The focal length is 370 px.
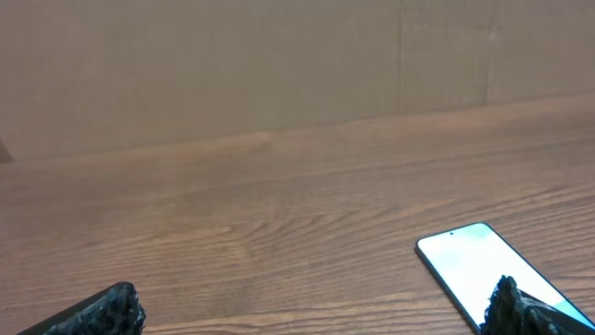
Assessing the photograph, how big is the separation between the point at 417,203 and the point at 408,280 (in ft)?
0.367

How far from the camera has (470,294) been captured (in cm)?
27.2

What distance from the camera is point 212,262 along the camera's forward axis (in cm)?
36.2

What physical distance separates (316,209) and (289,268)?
90 millimetres

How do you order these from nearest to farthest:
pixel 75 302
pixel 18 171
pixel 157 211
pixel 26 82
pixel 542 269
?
1. pixel 542 269
2. pixel 75 302
3. pixel 157 211
4. pixel 26 82
5. pixel 18 171

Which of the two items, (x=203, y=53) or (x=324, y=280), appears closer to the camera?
(x=324, y=280)

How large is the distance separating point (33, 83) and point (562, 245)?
0.683 meters

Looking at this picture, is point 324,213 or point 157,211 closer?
point 324,213

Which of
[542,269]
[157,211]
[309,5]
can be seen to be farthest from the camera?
[309,5]

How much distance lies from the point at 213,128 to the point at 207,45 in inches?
4.90

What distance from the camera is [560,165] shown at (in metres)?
0.416

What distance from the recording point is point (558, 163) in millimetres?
421

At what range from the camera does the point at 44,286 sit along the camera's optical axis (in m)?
0.367

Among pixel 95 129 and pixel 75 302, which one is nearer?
pixel 75 302

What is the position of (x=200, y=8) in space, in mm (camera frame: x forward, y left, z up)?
(498, 127, 211)

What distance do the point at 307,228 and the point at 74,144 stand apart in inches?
16.71

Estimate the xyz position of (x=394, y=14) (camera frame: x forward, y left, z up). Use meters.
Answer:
(0.507, -0.135, 0.213)

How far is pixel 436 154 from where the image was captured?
1.576 ft

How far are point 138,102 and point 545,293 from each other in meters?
0.551

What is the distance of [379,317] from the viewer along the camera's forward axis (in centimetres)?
27.7

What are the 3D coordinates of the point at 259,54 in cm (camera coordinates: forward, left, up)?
(52.8, 5.3, 15.9)

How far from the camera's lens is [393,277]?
0.310 m

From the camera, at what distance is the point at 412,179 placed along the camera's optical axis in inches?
17.21
